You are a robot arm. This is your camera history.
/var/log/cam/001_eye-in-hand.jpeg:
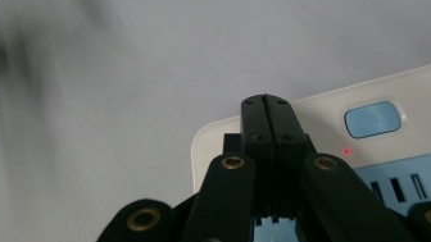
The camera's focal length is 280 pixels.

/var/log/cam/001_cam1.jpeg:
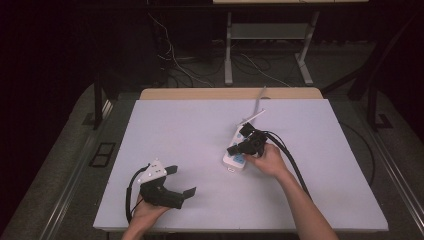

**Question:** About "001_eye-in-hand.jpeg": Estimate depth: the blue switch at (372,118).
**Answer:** 3.9 inches

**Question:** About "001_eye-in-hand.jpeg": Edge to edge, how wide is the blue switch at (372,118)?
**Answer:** 0.4 inches

